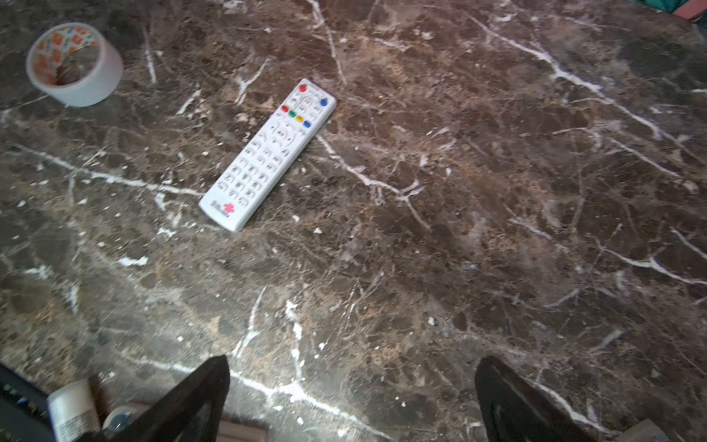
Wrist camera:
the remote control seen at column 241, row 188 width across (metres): 0.052
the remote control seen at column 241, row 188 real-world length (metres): 0.184
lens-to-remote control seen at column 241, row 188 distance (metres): 0.261
